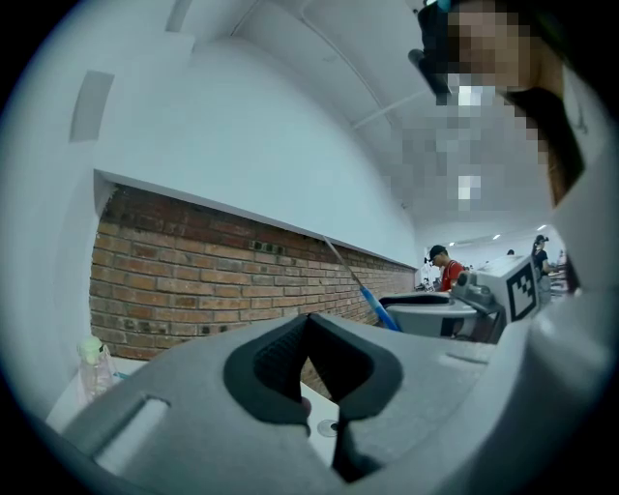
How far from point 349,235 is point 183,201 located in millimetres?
1071

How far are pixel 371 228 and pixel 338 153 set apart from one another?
2.730 ft

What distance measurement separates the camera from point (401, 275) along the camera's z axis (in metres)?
2.79

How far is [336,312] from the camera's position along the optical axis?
3.610ft

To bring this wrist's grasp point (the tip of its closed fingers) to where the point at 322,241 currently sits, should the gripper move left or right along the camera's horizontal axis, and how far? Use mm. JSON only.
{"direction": "right", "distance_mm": 92}

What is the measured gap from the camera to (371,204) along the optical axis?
160.5cm

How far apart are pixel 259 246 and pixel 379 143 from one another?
256.4 centimetres

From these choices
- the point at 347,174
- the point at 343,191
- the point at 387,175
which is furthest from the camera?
the point at 387,175

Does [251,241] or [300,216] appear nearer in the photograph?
[251,241]

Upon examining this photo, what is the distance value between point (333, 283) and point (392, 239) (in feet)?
4.75

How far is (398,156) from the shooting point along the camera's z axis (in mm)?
2191

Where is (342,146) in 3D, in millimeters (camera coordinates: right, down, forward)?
(348, -1032, 1333)

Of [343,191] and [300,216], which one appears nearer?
[300,216]

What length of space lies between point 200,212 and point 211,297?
1.251 feet

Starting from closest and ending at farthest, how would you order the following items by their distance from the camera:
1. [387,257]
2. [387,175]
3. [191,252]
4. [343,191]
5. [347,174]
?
[191,252] < [343,191] < [347,174] < [387,257] < [387,175]

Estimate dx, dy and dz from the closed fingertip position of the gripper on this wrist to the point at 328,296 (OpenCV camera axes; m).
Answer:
(0.135, 0.331, 0.954)

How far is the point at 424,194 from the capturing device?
10.374 feet

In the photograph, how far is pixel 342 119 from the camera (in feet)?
5.00

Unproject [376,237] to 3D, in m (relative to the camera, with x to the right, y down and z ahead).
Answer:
(0.756, -0.092, 1.557)

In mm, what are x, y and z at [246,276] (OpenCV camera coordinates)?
(-309, 155, 676)

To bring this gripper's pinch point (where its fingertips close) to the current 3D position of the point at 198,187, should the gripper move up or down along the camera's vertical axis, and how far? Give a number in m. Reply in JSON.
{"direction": "up", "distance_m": 0.269}

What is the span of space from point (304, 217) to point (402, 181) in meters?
3.20

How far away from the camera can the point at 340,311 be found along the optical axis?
1.15 metres

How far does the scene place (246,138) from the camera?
1.950 feet

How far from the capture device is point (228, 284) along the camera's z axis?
61.2cm

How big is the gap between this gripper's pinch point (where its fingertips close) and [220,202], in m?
0.57

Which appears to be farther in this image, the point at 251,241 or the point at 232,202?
the point at 251,241
